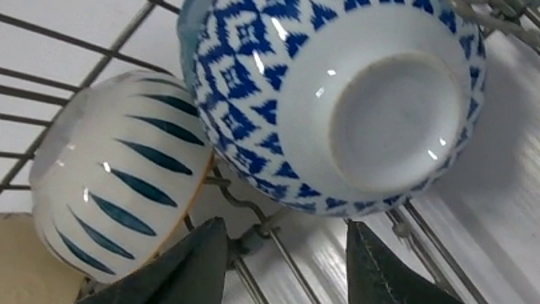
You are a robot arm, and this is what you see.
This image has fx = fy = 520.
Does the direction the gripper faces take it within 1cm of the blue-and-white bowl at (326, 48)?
No.
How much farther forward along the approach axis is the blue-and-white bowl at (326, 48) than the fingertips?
I'd say 4.6cm.
